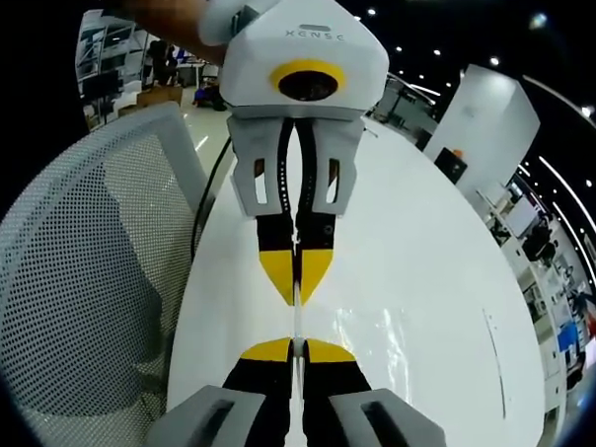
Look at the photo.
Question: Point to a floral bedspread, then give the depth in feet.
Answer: This photo doesn't show any floral bedspread.

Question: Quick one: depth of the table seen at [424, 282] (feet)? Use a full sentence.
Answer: Relative to the camera, the table seen at [424, 282] sits at a depth of 1.0 ft.

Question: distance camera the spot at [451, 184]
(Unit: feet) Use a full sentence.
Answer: From the look of it, the spot at [451, 184] is 3.5 ft from the camera.

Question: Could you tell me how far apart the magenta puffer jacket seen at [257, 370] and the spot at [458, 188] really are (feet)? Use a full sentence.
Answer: There isn't a magenta puffer jacket in this view.

